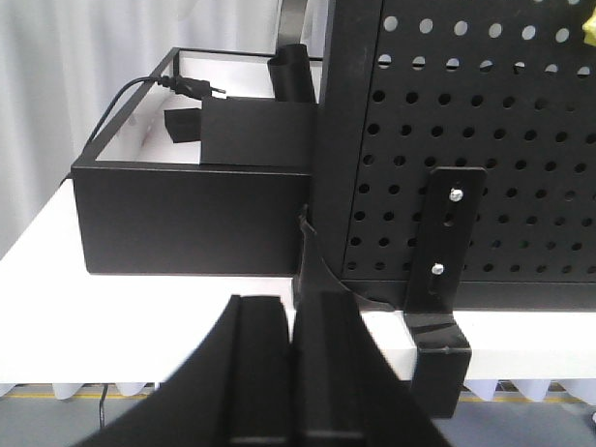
the point at (533, 412) camera range: 51.7 in
depth order the point at (464, 443) vs the point at (469, 362) - farther: The point at (464, 443)
the point at (294, 23) camera depth: 22.9 in
depth to the point at (231, 328): 3.7 in
